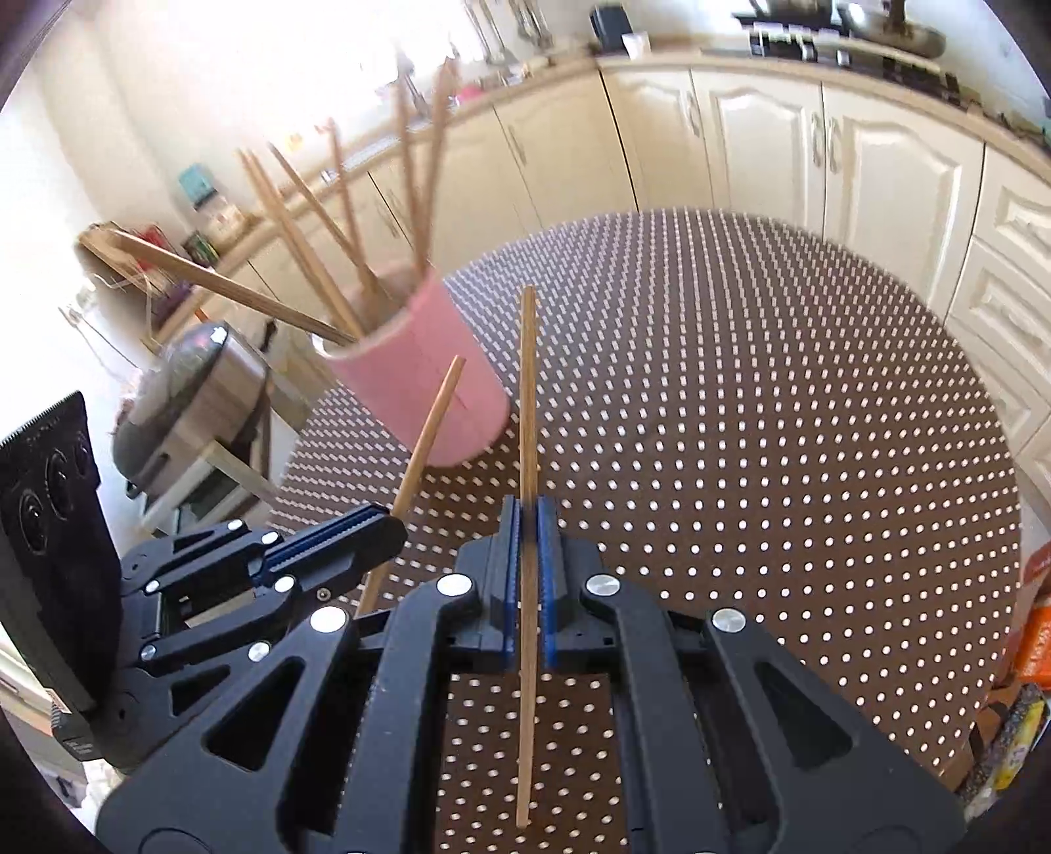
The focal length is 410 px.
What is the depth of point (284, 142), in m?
1.132
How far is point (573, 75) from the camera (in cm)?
100.8
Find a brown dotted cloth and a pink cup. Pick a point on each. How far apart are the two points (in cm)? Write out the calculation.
Brown dotted cloth: at (764, 431), depth ≈ 20.0 cm
Pink cup: at (395, 372), depth ≈ 20.1 cm
Gap across the image ≈ 20.3 cm
Depth gap = 20.1 - 20.0 = 0.1 cm
Distance = √(gap across the image² + depth gap²) = √(20.3² + 0.1²) = 20.3 cm
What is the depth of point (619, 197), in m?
1.385
